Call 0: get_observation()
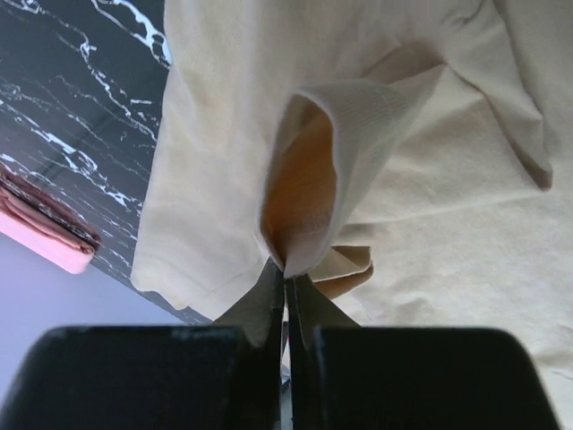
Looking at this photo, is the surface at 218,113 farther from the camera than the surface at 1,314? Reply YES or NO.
NO.

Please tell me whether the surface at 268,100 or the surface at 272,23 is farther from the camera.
The surface at 268,100.

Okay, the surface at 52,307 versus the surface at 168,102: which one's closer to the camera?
The surface at 168,102.

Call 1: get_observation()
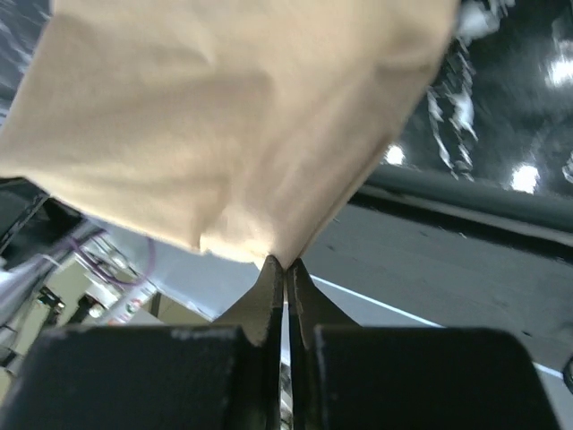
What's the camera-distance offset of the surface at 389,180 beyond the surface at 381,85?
7.1 cm.

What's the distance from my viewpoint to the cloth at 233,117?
18.6 cm.

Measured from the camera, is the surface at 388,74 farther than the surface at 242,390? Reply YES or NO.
YES.

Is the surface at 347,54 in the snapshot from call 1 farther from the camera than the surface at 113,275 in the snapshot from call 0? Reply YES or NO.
NO.

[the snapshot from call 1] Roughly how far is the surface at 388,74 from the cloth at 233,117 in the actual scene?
8.1 cm.

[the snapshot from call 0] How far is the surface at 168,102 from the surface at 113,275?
66.4 cm.

